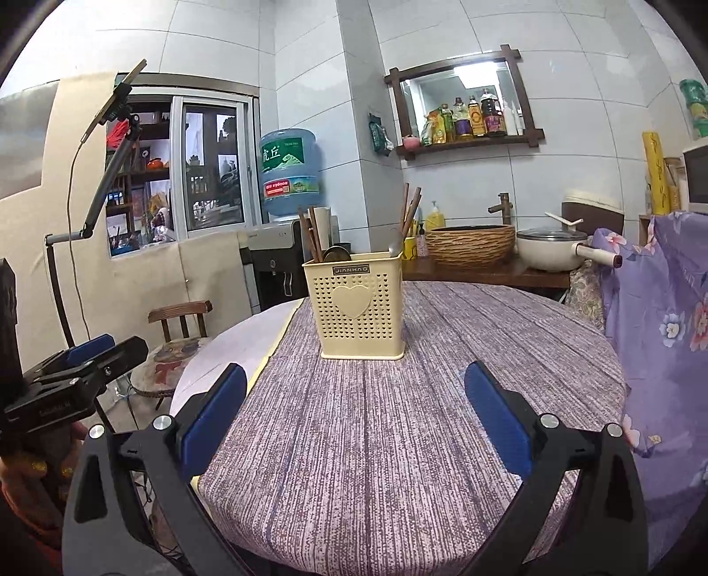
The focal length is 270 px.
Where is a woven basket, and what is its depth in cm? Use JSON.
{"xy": [463, 244], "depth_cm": 89.6}
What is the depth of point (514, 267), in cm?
86.1
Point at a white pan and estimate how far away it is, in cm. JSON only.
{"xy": [552, 251], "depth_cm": 68.6}
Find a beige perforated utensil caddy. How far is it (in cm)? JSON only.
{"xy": [357, 298], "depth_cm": 38.6}
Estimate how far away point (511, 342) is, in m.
0.385
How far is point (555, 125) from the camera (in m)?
0.849
